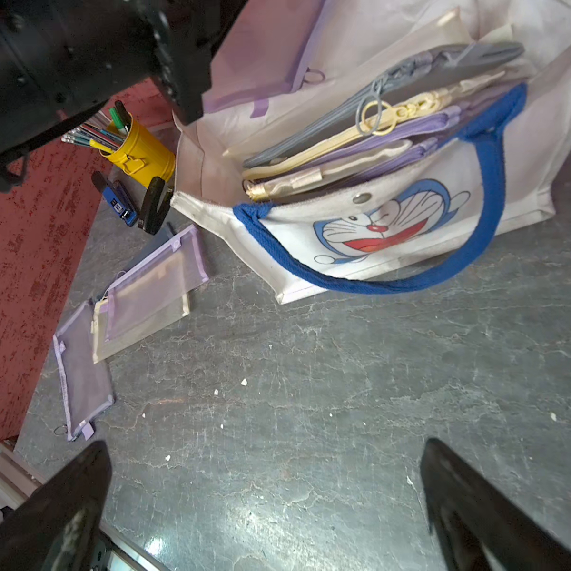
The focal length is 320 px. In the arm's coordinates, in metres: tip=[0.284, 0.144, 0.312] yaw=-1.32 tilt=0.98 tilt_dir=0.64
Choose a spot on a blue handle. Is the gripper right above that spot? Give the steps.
Blue handle: pixel (482, 132)
Spot straight below the gripper: (402, 442)
Offset right in the picture ~ 0.095 m
Offset up in the picture ~ 0.154 m
Picture right, in the arm's axes = (cos(yaw), sin(yaw)) = (cos(-1.32), sin(-1.32)) = (0.248, -0.969)
Picture up, in the arm's axes = (-sin(yaw), cos(yaw)) = (0.969, 0.248)
Move = offset right * picture right + offset up * picture up = 0.095 * (0.248, -0.969) + 0.154 * (0.969, 0.248) = (0.173, -0.054) m
Target = tip + move = (0.284, 0.144) + (0.173, -0.054) = (0.457, 0.090) m
Length of the move = sqrt(0.173**2 + (-0.054)**2) = 0.181 m
Lined up (within 0.02 m)? 0.181 >= 0.02, so no
